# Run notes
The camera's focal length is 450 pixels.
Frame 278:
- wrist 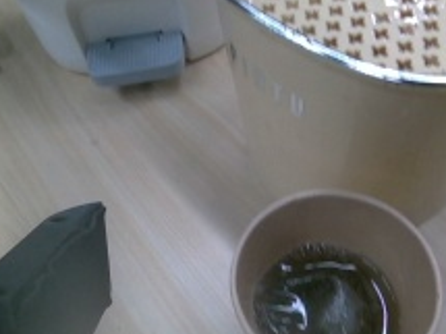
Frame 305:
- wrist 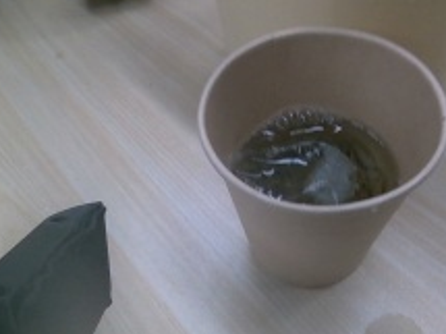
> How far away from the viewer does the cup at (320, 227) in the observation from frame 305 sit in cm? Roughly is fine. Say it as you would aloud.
Thirteen centimetres.
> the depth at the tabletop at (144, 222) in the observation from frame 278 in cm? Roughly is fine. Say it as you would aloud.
Twenty-seven centimetres.
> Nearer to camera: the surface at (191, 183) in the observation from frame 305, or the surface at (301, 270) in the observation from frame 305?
The surface at (301, 270) in the observation from frame 305.
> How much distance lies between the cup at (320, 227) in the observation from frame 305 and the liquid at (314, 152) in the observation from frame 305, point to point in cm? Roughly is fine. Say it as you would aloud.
Five centimetres.
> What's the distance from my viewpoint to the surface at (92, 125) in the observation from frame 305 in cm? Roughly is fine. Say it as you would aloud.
Twenty-six centimetres.
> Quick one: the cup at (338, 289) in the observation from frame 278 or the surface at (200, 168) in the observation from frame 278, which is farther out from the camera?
The surface at (200, 168) in the observation from frame 278.
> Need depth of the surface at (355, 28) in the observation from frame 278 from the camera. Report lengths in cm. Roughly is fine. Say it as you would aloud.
Twenty centimetres.
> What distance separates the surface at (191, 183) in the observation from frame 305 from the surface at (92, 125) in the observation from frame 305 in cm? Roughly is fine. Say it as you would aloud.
Seven centimetres.
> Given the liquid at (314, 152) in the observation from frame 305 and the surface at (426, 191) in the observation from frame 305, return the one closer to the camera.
The liquid at (314, 152) in the observation from frame 305.
